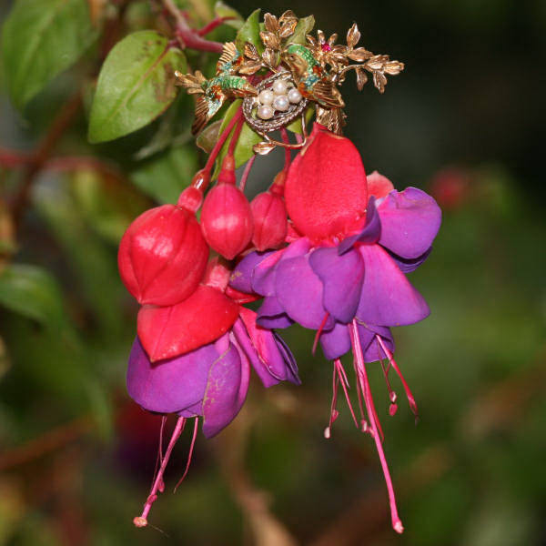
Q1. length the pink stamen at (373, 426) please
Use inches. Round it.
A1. 2 inches

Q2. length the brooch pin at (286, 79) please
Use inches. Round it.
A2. 2 inches

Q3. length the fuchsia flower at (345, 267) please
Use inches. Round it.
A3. 4 inches

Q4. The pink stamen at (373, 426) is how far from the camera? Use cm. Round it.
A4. 26 centimetres

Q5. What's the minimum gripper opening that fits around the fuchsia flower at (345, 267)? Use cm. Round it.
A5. 5 centimetres

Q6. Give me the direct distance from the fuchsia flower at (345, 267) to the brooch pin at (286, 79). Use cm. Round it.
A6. 5 centimetres

